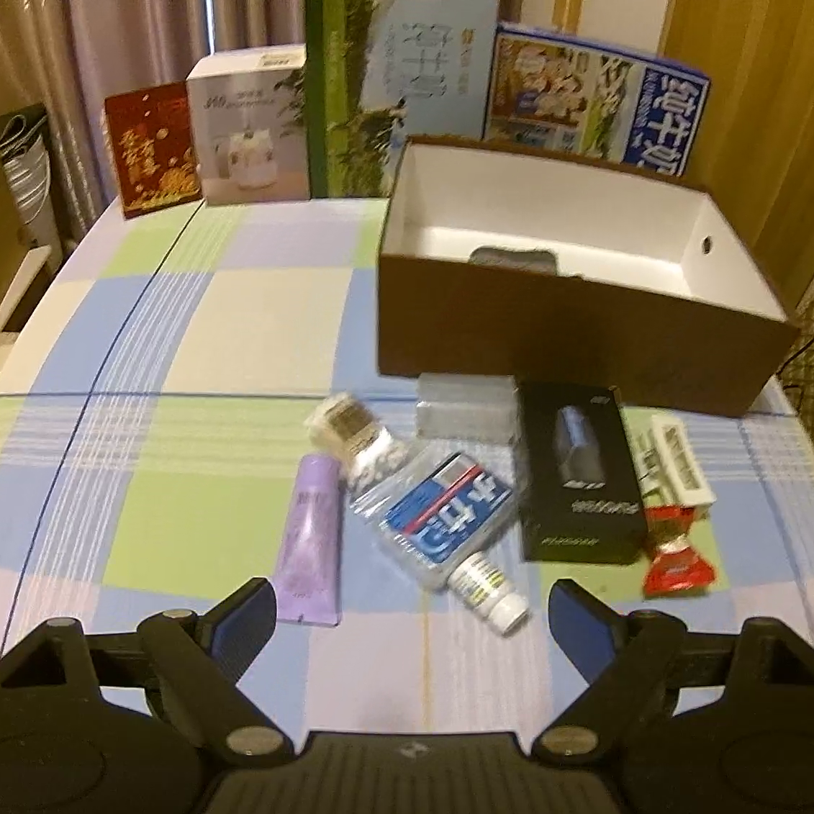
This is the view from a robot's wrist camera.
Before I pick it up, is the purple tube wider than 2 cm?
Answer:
Yes.
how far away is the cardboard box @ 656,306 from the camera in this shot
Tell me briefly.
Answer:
About 34.6 cm.
